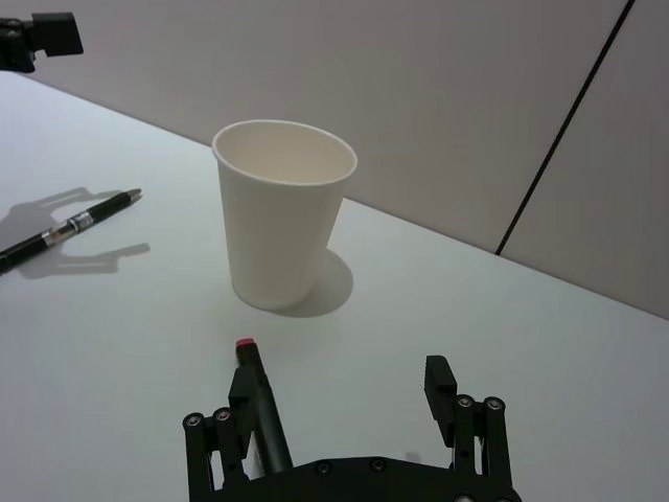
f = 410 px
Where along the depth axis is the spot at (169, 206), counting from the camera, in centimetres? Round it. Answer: 40 centimeters
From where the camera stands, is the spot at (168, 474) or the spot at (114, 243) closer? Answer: the spot at (168, 474)
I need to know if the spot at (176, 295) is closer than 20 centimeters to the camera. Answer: no
